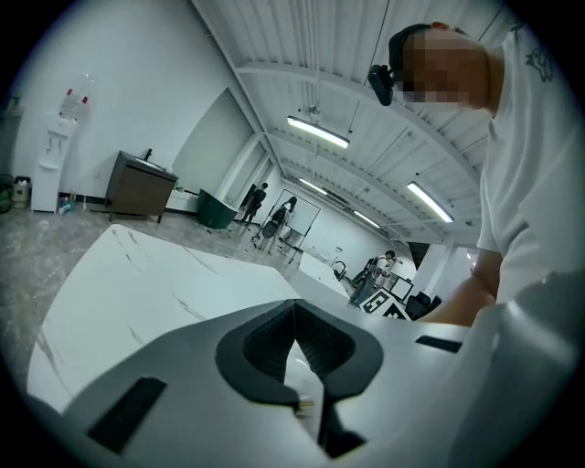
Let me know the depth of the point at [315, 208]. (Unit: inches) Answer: 152.5 in or so.
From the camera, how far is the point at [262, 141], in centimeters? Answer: That's 362.6 cm.
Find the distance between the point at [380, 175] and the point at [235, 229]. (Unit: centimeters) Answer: They're about 404.2 cm apart.
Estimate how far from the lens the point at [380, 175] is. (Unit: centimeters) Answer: Close to 276.3 cm.
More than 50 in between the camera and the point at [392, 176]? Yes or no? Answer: yes
